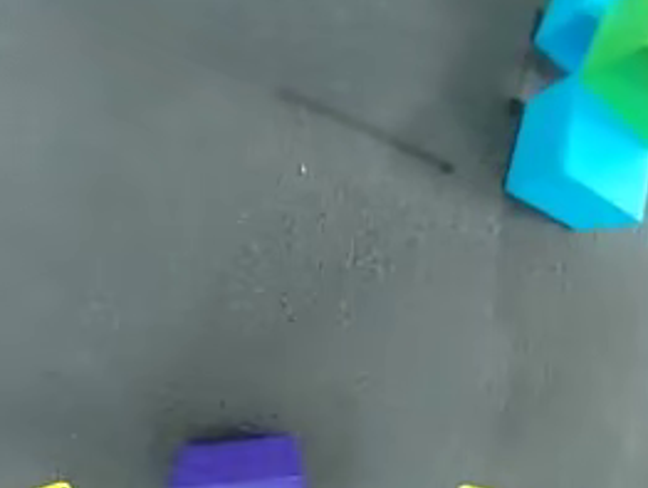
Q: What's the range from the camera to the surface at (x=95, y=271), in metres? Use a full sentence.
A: From where the picture was taken, the surface at (x=95, y=271) is about 0.127 m away.
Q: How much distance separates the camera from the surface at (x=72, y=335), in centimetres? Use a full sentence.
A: The camera is separated from the surface at (x=72, y=335) by 12.5 cm.
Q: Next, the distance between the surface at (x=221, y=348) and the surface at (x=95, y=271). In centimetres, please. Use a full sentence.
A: Measured point to point, the surface at (x=221, y=348) and the surface at (x=95, y=271) are 3.9 cm apart.
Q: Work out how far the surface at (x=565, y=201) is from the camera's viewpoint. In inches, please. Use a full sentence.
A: The surface at (x=565, y=201) is at a depth of 5.2 in.
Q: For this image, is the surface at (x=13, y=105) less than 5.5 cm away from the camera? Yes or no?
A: No
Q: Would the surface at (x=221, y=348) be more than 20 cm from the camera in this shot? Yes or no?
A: No
